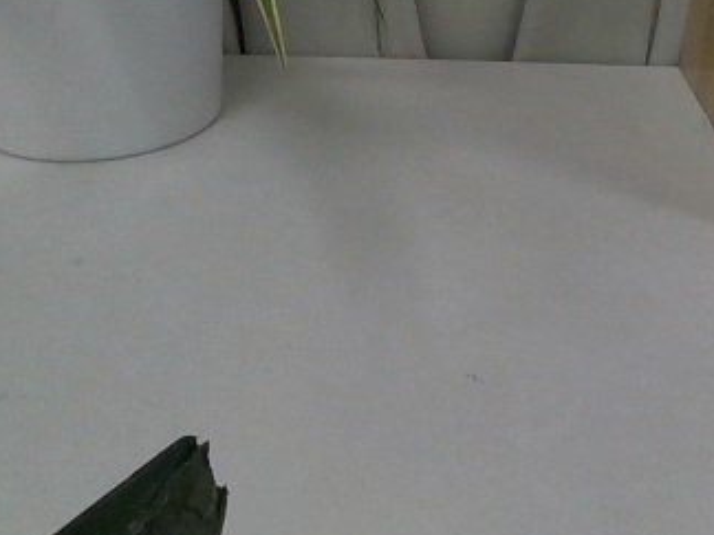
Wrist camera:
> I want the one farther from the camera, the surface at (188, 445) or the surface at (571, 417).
The surface at (571, 417) is more distant.
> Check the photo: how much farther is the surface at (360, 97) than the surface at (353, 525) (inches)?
Close to 12.6 in.
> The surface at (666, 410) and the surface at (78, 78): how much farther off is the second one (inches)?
It's 6.5 in deeper.
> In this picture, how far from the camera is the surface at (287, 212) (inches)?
About 18.1 in from the camera.
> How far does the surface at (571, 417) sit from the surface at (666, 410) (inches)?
It comes to 1.4 in.
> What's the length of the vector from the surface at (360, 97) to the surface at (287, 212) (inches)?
Looks like 6.6 in.
